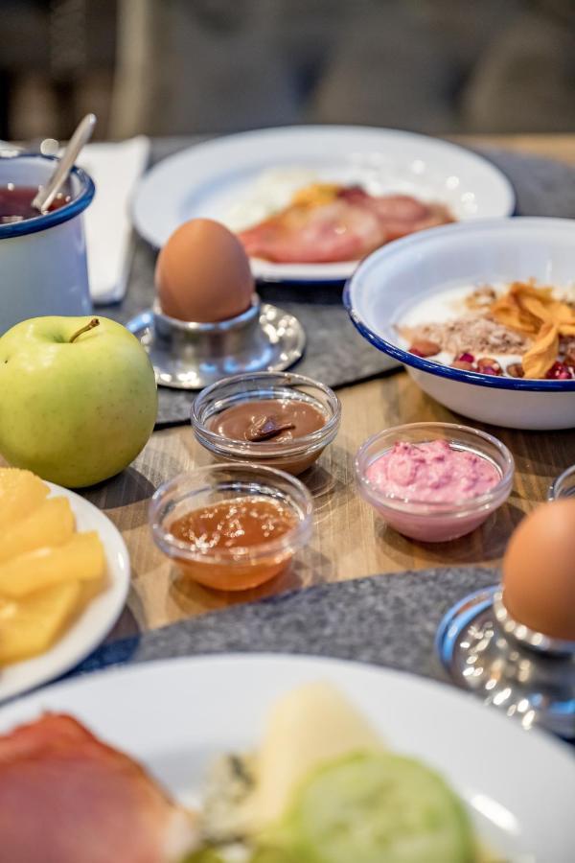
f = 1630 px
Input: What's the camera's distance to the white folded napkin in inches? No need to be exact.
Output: 38
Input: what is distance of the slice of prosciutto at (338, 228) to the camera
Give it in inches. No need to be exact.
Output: 36
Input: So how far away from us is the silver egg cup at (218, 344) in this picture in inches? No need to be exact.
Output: 32
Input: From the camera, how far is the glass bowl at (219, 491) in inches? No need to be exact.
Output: 27
